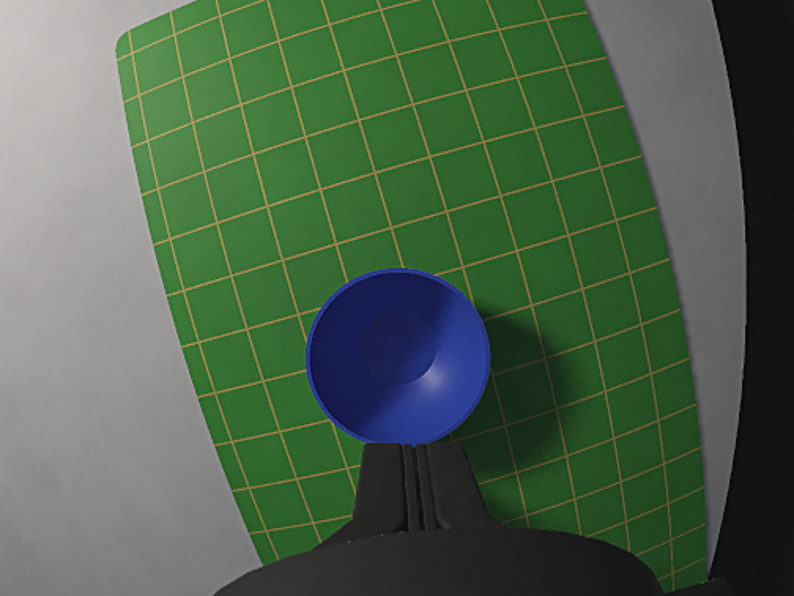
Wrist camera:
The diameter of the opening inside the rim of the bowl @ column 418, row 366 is 92 millimeters.
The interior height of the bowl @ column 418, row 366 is 41 millimeters.
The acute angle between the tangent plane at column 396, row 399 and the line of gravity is 48 degrees.
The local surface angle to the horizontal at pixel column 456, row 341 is 46 degrees.
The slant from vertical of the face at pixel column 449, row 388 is 38 degrees.
